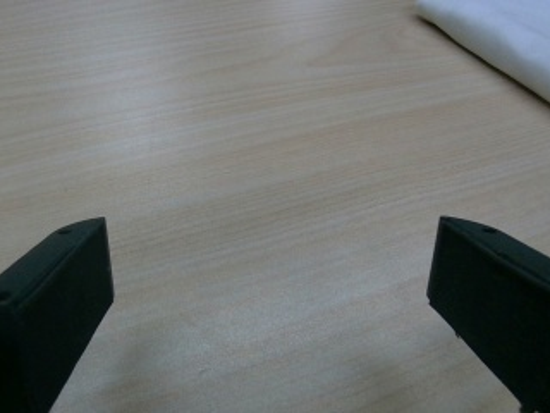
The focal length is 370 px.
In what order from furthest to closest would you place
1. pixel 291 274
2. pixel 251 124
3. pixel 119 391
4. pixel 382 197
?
pixel 251 124, pixel 382 197, pixel 291 274, pixel 119 391

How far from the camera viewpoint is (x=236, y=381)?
10.6cm

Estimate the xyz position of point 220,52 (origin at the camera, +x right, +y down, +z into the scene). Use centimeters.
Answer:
(-3.2, -9.0, 21.7)

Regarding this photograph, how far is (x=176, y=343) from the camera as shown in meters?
0.11

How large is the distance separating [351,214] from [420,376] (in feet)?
0.20

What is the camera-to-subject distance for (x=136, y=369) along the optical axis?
10.4 centimetres

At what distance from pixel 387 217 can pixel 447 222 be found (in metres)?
0.06

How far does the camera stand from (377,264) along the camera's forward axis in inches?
5.37

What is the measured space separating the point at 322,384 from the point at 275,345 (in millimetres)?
17

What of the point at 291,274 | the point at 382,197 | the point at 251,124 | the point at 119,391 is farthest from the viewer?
the point at 251,124

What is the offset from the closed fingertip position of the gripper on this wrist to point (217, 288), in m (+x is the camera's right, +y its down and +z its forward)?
(-0.018, 0.020, 0.009)

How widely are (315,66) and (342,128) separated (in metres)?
0.05

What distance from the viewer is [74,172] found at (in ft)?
0.48

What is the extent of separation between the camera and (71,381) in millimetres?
100

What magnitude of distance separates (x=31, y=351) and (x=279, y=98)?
16.2 cm

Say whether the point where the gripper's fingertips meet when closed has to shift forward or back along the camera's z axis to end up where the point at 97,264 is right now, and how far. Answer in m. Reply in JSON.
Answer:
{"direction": "back", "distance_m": 0.035}

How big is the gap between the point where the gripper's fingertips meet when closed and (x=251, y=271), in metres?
0.02

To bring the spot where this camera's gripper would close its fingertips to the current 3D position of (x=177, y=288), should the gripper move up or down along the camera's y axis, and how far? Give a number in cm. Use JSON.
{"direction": "down", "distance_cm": 2.0}

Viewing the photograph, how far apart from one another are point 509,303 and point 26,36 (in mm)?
264

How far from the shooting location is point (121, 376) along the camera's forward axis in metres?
0.10

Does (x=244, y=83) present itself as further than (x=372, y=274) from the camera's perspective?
Yes

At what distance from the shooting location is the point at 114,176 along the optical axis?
5.86 inches

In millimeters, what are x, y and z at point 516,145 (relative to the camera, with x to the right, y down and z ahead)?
(114, -29, 187)

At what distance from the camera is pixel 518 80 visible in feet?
0.73

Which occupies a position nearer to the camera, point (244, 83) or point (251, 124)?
point (251, 124)

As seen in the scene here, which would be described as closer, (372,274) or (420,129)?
(372,274)

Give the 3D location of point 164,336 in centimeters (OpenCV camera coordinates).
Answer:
(-3.4, 4.0, 11.1)
